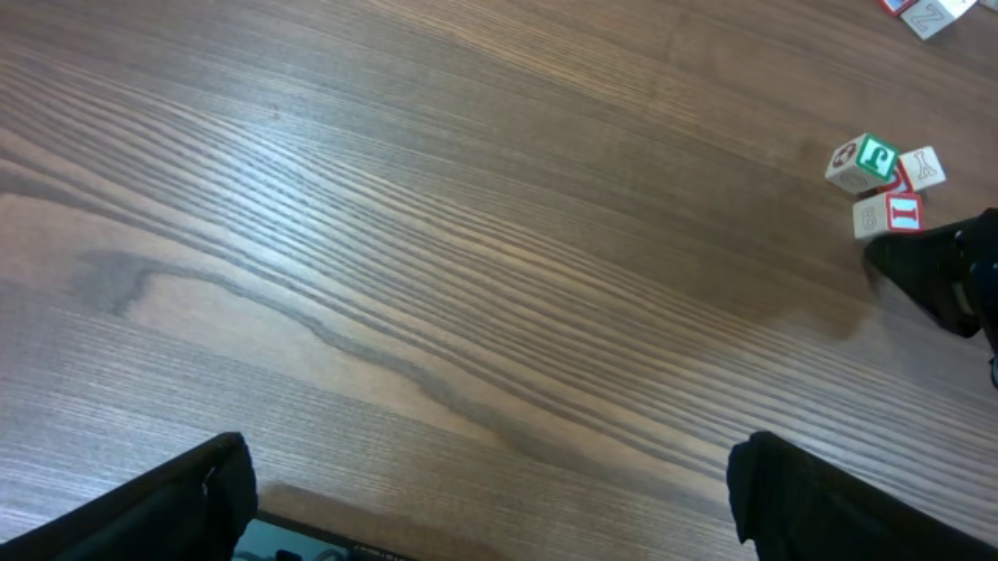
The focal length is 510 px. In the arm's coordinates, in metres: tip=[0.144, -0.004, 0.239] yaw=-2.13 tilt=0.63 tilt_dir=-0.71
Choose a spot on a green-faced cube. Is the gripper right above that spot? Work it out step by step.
Green-faced cube: at (864, 158)
Where the gripper would land: (458, 393)
Offset right in the image ~ 0.291 m
Offset up in the image ~ 0.170 m
Image right, in the arm's axes = (cos(yaw), sin(yaw)) = (cos(-2.13), sin(-2.13)) = (-0.531, -0.848)
Image up, in the arm's axes = (-sin(yaw), cos(yaw)) = (0.848, -0.531)
Move = offset right * image right + offset up * image up = 0.291 * (-0.531, -0.848) + 0.170 * (0.848, -0.531) = (-0.010, -0.337) m
New position = tip + move = (0.144, -0.004) + (-0.010, -0.337) = (0.134, -0.341) m
Length of the move = sqrt((-0.010)**2 + (-0.337)**2) = 0.337 m
Lined up (within 0.02 m)? 0.337 >= 0.02, so no
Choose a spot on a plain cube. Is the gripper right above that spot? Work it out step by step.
Plain cube: at (884, 212)
Where the gripper would land: (458, 393)
Offset right in the image ~ 0.303 m
Offset up in the image ~ 0.130 m
Image right, in the arm's axes = (cos(yaw), sin(yaw)) = (cos(-2.13), sin(-2.13)) = (-0.531, -0.848)
Image up, in the arm's axes = (-sin(yaw), cos(yaw)) = (0.848, -0.531)
Move = offset right * image right + offset up * image up = 0.303 * (-0.531, -0.848) + 0.130 * (0.848, -0.531) = (-0.051, -0.326) m
New position = tip + move = (0.144, -0.004) + (-0.051, -0.326) = (0.093, -0.330) m
Length of the move = sqrt((-0.051)**2 + (-0.326)**2) = 0.330 m
Lined up (within 0.02 m)? 0.330 >= 0.02, so no
